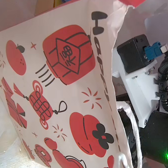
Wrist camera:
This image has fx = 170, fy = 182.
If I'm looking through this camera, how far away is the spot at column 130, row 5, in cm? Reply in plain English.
Relative to the camera, the spot at column 130, row 5 sits at a depth of 11.2 cm.
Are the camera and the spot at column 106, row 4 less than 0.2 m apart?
yes
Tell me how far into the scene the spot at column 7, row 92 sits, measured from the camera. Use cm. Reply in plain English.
The spot at column 7, row 92 appears at a camera distance of 27.1 cm.
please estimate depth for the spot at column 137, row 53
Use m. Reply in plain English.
From the viewpoint of this photo, the spot at column 137, row 53 is 0.166 m away.
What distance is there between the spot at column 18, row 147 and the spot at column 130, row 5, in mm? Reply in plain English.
The spot at column 18, row 147 and the spot at column 130, row 5 are 305 mm apart.
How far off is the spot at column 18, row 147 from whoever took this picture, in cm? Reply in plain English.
The spot at column 18, row 147 has a depth from the camera of 33.1 cm.
